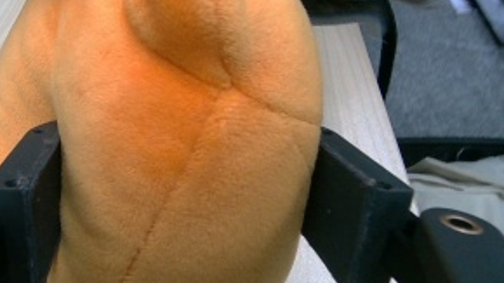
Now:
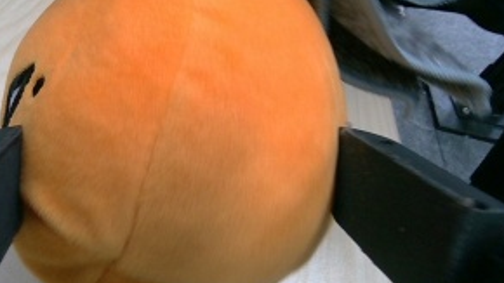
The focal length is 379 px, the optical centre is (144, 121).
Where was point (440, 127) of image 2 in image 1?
[503, 43]
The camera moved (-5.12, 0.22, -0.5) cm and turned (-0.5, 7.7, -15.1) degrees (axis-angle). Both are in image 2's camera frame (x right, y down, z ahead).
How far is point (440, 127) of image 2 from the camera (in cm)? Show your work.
Match in image 1: (503, 43)
Lens distortion: small
Corrected for the turn = (503, 43) rotated by (0.5, -7.7, 15.1) degrees = (424, 128)
Parallax in x = 424 - 440 = -16 px
Pixels from centre = 424 - 144 = 280 px
Depth = (focal length × move right - pixels from centre × move ahead) / parallax = (379 × (-5.12) - 280 × (-0.5)) / (-16) = (-1940.48 - (-140)) / (-16) = -1800.48 / (-16) = 112.5 cm
